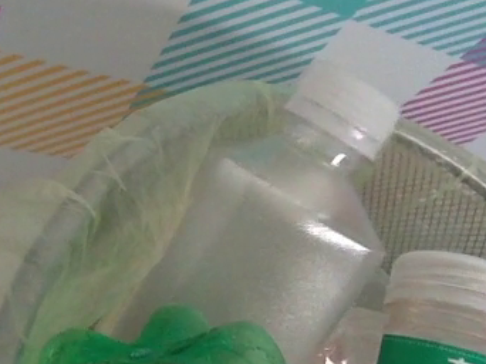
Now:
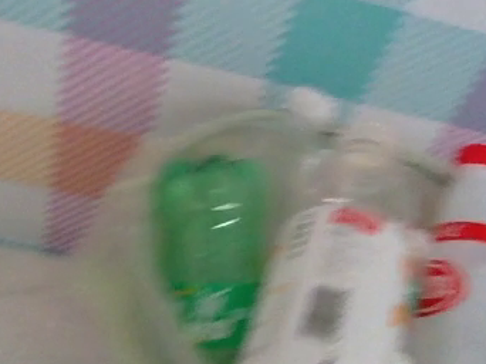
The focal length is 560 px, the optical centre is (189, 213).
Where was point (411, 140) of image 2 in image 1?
[404, 75]
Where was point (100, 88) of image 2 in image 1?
out of view
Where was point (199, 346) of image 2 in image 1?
out of view
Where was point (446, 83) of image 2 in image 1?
out of view
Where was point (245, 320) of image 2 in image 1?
out of view
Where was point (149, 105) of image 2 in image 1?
out of view
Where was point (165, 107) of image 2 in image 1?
out of view
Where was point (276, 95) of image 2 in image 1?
out of view
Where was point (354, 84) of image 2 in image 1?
out of view
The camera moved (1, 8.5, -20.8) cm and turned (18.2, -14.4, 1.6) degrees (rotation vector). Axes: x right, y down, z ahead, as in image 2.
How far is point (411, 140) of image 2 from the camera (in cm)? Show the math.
In image 1: (404, 75)
Lens distortion: small
Without the rotation = (404, 75) rotated by (-18.2, 14.4, -1.6) degrees = (575, 241)
Disparity in x = 575 − 411 = 164 px
Pixels from centre = 575 − 189 = 386 px
Depth = (focal length × move right − pixels from centre × move ahead) ÷ disparity = (560 × 1 − 386 × (-20.8)) ÷ 164 = (560 − (-8028.8)) ÷ 164 = 8588.8 ÷ 164 = 52.4 cm
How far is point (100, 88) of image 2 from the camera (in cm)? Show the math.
In image 1: out of view, so can't triangulate
Depth ≈ 49.7 cm
